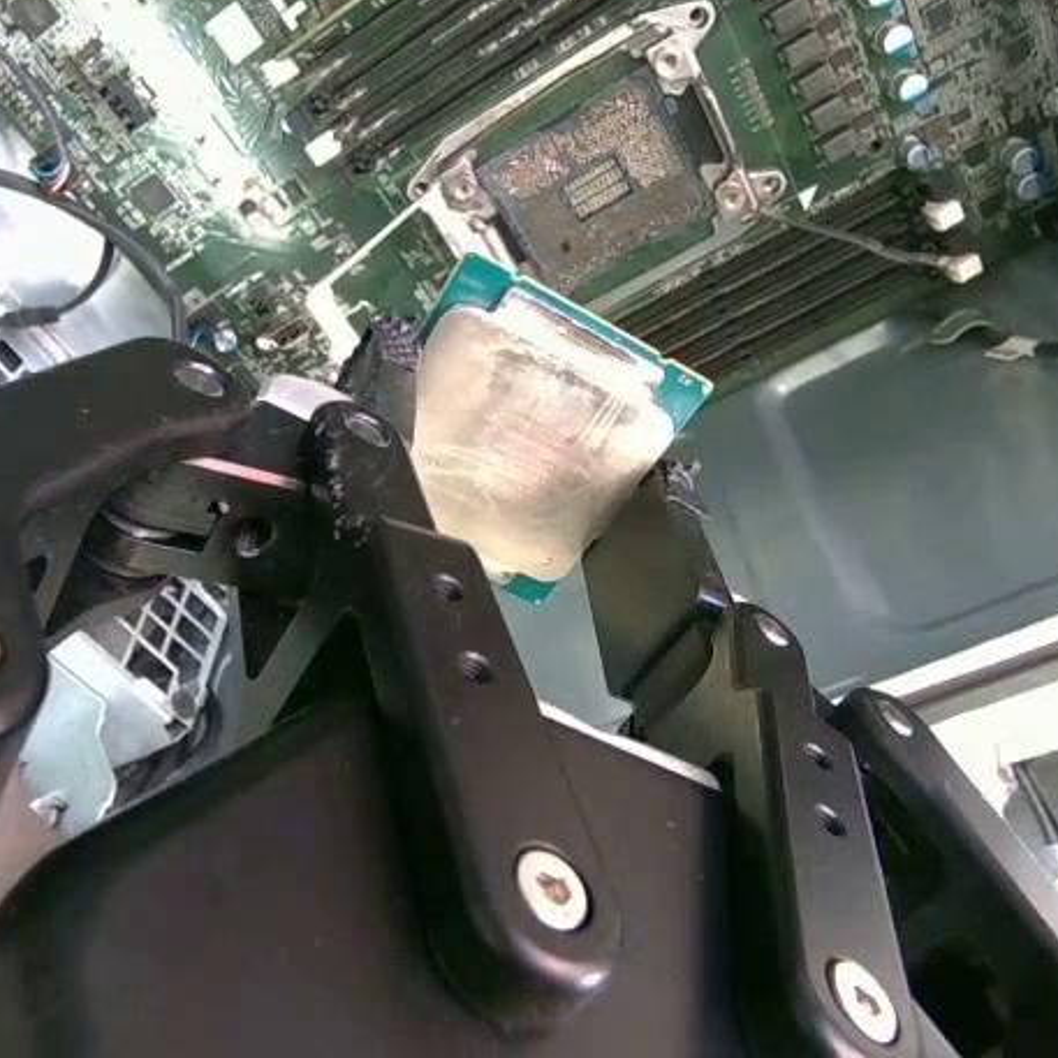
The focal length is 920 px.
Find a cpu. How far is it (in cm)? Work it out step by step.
Pixel: (533, 445)
Edges: (418, 374), (628, 496)
Size in the image = √((628 − 418)² + (496 − 374)²) = 243 px
Physical size ≈ 4.0 cm
Depth = focal length × physical size / size in the image = 920 × 4.0 / 243 = 15.1 cm
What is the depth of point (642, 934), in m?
0.071
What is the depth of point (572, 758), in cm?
8.5
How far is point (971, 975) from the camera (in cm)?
9.0
